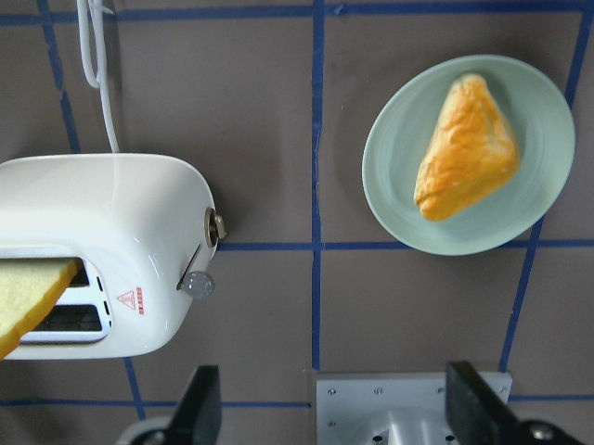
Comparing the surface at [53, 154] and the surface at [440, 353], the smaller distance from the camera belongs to the surface at [53, 154].
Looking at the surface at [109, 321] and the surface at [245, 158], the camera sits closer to the surface at [109, 321].
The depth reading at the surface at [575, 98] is 40.4 cm.
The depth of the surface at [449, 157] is 38.6 cm.
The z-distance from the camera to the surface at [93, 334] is 33.7 cm.
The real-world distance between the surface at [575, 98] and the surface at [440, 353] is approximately 32.6 cm.
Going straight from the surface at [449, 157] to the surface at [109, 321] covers 31.7 cm.
